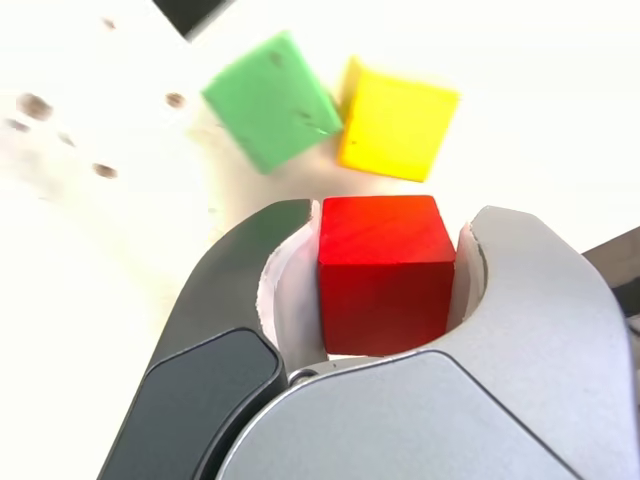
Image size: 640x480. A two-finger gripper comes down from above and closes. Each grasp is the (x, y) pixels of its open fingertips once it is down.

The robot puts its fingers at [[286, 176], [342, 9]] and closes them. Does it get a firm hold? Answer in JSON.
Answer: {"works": true}

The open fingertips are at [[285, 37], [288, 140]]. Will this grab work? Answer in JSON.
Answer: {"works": false, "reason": "too_narrow"}

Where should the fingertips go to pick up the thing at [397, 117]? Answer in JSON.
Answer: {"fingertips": [[319, 166], [333, 19]]}

